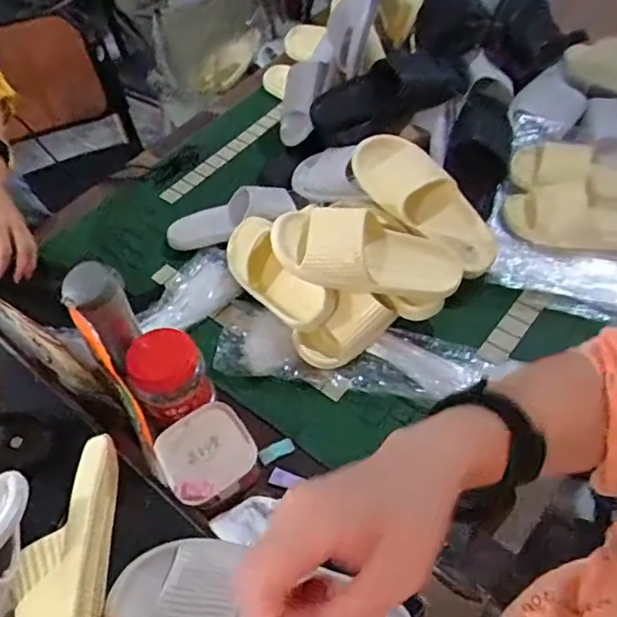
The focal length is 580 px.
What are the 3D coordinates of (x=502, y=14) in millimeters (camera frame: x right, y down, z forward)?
(334, -507, 1008)

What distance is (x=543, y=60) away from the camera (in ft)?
3.56

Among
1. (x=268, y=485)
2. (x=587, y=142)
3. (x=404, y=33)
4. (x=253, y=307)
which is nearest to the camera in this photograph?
(x=268, y=485)

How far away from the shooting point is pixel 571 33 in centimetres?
112.1

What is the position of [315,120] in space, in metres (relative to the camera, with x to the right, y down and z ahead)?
(0.013, -0.343, 1.067)

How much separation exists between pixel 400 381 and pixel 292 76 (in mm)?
790

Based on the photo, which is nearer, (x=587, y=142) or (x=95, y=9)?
(x=587, y=142)

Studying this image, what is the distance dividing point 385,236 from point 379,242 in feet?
0.06

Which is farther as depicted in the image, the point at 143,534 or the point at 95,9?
the point at 95,9

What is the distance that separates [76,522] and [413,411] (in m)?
0.44

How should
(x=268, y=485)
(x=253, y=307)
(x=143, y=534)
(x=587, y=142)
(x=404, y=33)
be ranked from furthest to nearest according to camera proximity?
(x=404, y=33)
(x=587, y=142)
(x=253, y=307)
(x=268, y=485)
(x=143, y=534)

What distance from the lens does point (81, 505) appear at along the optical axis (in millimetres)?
546

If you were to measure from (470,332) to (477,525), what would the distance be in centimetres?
55.3

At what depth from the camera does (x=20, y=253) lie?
0.89 m

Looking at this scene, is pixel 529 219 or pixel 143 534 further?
pixel 529 219

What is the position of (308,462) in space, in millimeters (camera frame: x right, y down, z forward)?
(1, 200, 760)

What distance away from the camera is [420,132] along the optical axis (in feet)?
3.43

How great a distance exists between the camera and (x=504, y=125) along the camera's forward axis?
1024 millimetres

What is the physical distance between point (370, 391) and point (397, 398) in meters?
0.04

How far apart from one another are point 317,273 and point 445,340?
215 mm

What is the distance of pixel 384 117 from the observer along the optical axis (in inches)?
40.11

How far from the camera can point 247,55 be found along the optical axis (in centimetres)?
163.1

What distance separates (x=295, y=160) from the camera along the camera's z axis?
3.747 feet
